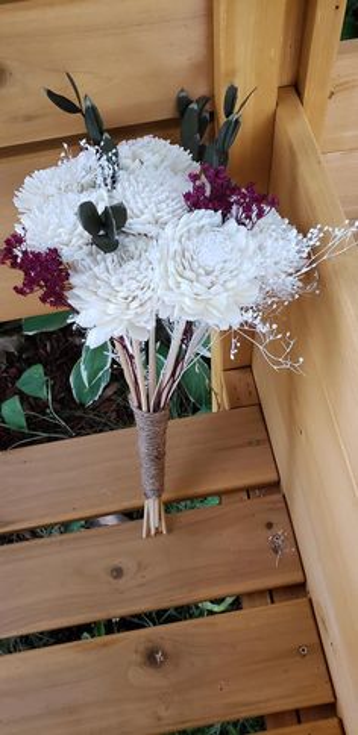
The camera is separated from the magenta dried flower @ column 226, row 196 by 870 millimetres.
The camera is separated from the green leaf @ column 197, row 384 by 1317 millimetres.
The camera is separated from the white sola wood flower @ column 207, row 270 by 837 millimetres.
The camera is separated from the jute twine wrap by 1039 millimetres.
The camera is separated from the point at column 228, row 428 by 1160 millimetres.
